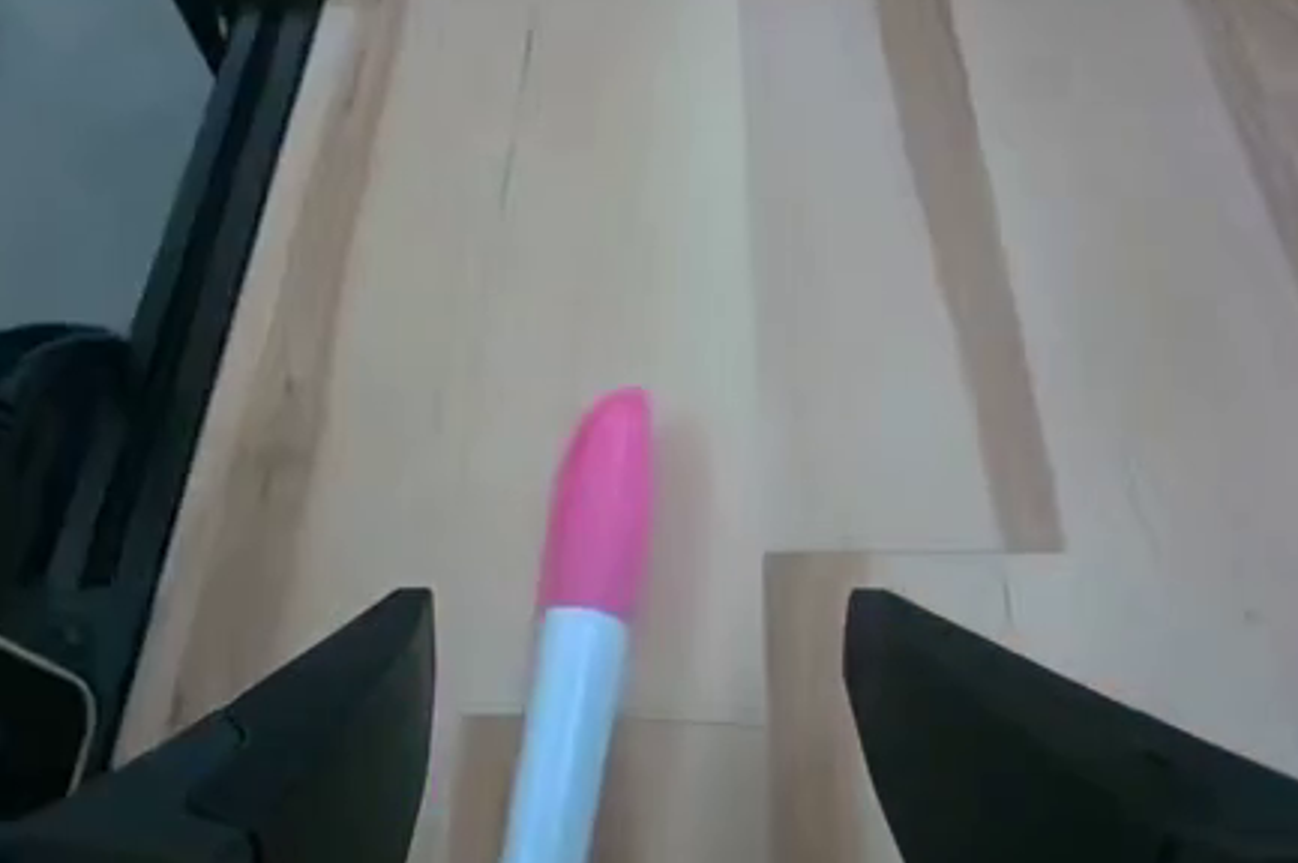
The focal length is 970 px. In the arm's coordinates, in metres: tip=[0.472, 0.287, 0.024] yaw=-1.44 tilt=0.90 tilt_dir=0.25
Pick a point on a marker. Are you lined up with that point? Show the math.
Marker: pixel (592, 558)
Spot straight below the gripper: (655, 696)
Offset right in the picture ≈ -0.007 m
Offset up in the picture ≈ 0.017 m
Picture right, in the arm's axes = (cos(yaw), sin(yaw)) = (cos(-1.44), sin(-1.44)) = (0.130, -0.991)
Picture up, in the arm's axes = (-sin(yaw), cos(yaw)) = (0.991, 0.130)
Move = offset right × picture right + offset up × picture up = -0.007 × (0.130, -0.991) + 0.017 × (0.991, 0.130) = (0.016, 0.009) m
Goal = tip + move = (0.472, 0.287) + (0.016, 0.009) = (0.488, 0.296) m
Distance to move = √(0.016² + 0.009²) = 0.018 m
Lined up (within 0.02 m)? 0.018 < 0.02, so yes
